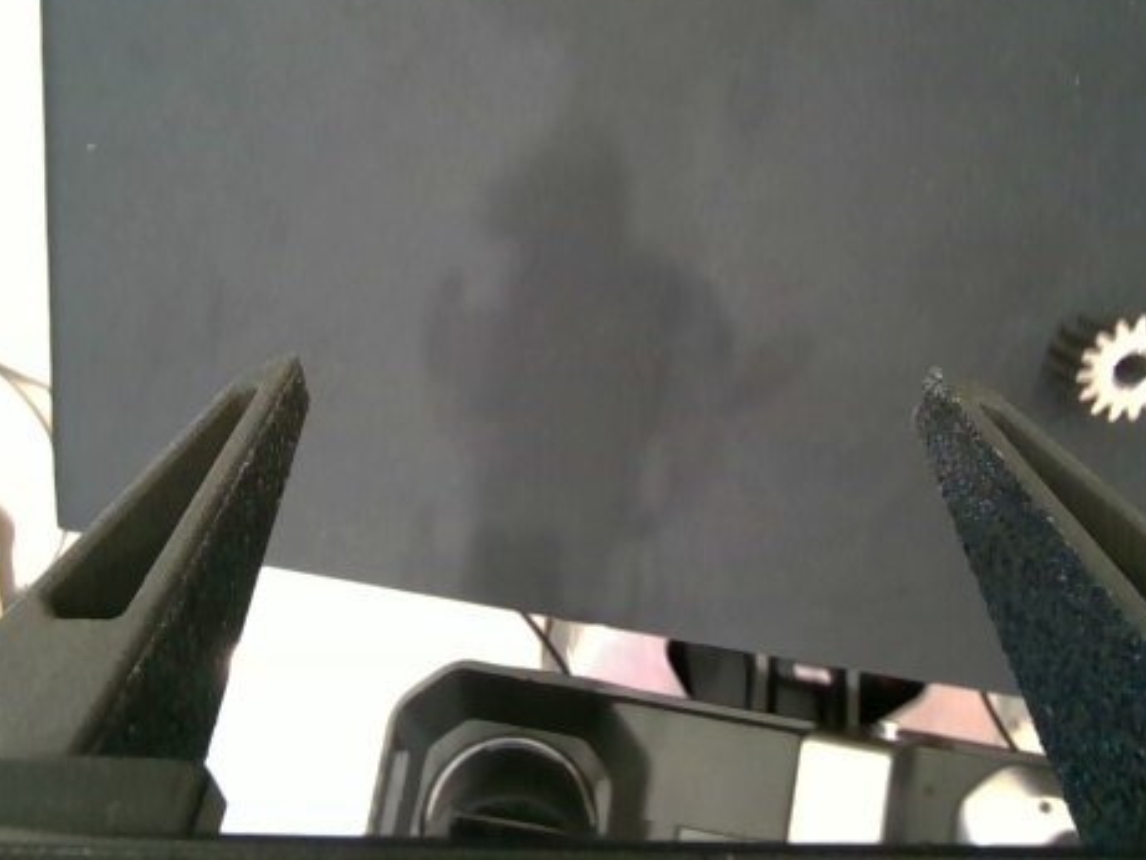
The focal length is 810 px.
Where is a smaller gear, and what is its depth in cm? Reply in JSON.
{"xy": [1122, 359], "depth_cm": 33.5}
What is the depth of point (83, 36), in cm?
32.8
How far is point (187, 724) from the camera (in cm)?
8.4
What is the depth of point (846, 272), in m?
0.344
